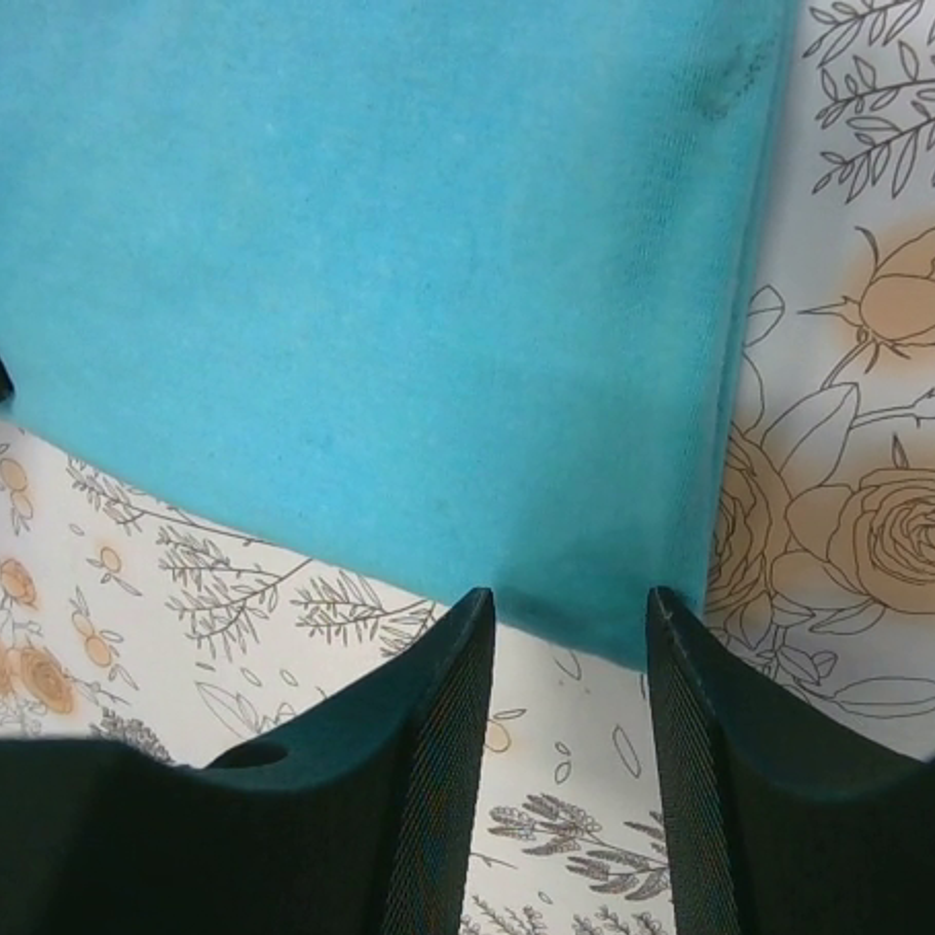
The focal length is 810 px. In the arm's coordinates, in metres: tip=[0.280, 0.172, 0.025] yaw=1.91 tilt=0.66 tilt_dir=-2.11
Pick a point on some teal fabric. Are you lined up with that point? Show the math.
Teal fabric: at (377, 282)
Going straight down, the gripper lands at: (591, 584)
Error right in the image ≈ -0.043 m
Error up in the image ≈ 0.055 m
Image right, in the arm's axes = (cos(yaw), sin(yaw)) = (cos(1.91), sin(1.91)) = (-0.333, 0.943)
Image up, in the arm's axes = (-sin(yaw), cos(yaw)) = (-0.943, -0.333)
Move = error right × image right + error up × image up = -0.043 × (-0.333, 0.943) + 0.055 × (-0.943, -0.333) = (-0.038, -0.059) m
New position = tip + move = (0.280, 0.172) + (-0.038, -0.059) = (0.242, 0.113) m
Distance to move = √((-0.038)² + (-0.059)²) = 0.070 m
Lined up (within 0.02 m)? 0.070 ≥ 0.02, so no
